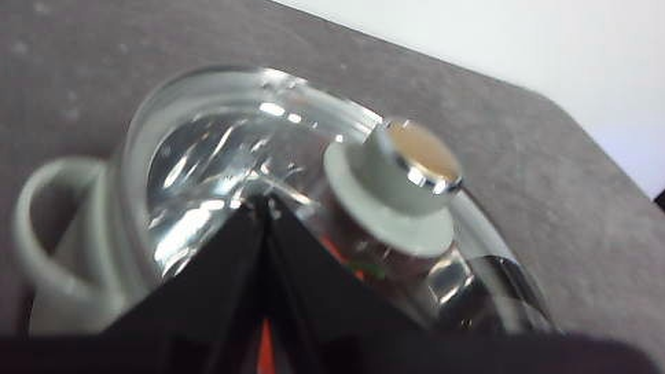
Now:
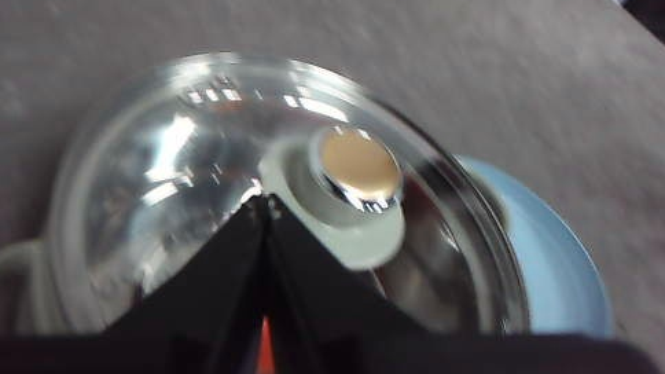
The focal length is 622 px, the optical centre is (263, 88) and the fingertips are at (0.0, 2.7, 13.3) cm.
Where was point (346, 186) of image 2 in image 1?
[412, 161]
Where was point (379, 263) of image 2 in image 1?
[426, 253]
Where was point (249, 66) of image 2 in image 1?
[311, 95]
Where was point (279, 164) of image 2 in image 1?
[343, 153]
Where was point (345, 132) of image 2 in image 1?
[412, 127]
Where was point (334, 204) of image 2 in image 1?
[397, 177]
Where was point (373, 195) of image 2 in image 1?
[435, 176]
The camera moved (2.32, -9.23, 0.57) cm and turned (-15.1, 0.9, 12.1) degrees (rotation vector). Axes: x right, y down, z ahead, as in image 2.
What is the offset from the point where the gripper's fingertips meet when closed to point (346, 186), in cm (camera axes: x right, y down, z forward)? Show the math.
Same point in image 1: (412, 161)
Lens distortion: small
With the camera's turn undone = (412, 161) rotated by (15.1, -0.9, -12.1) degrees = (398, -35)
Shift in y = -35 - 186 = -221 px
Pixels from centre = -35 - 88 = -123 px
Depth = (focal length * move down - pixels from centre * move ahead) / shift = (622 * (-9.23) - (-123) * 0.57) / (-221) = (-5741.06 - (-70.11)) / (-221) = -5670.95 / (-221) = 25.7 cm
Right of the camera = (x - centre x) * depth / focal length = (346 - 263) * 25.7 / 622 = 3.4 cm
Down from the camera = (y - centre y) * depth / focal length = (186 - 88) * 25.7 / 622 = 4.0 cm
From the fingertips = (right, down, depth) - fingertips = (3.4, 4.0, 25.7) - (0.0, 2.7, 13.3) = (3.4, 1.3, 12.4) cm
Would closing now pinch that exact spot? no
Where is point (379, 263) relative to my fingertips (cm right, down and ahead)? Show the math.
Same point in image 1: (426, 253)
Lens distortion: small
With the camera's turn undone = (426, 253) rotated by (15.1, -0.9, -12.1) degrees = (424, 51)
Shift in y = 51 - 263 = -212 px
Pixels from centre = 51 - 88 = -37 px
Depth = (focal length * move down - pixels from centre * move ahead) / shift = (622 * (-9.23) - (-37) * 0.57) / (-212) = (-5741.06 - (-21.09)) / (-212) = -5719.97 / (-212) = 27.0 cm
Right of the camera = (x - centre x) * depth / focal length = (379 - 263) * 27.0 / 622 = 5.0 cm
Down from the camera = (y - centre y) * depth / focal length = (263 - 88) * 27.0 / 622 = 7.6 cm
From the fingertips = (right, down, depth) - fingertips = (5.0, 7.6, 27.0) - (0.0, 2.7, 13.3) = (5.0, 4.9, 13.7) cm
Would closing now pinch that exact spot? no
